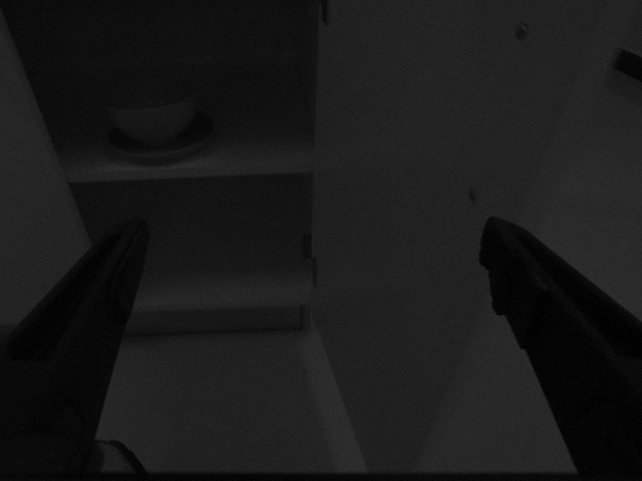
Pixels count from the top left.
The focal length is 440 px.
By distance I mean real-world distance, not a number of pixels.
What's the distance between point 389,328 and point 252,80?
~57.7cm
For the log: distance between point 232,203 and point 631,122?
~145.9cm
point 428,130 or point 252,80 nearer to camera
point 428,130
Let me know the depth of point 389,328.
~45.5cm
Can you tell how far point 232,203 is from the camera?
~95.7cm
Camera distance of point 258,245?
~88.0cm
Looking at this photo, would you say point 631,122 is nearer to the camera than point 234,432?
no
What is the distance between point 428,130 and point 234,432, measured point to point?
~62.3cm
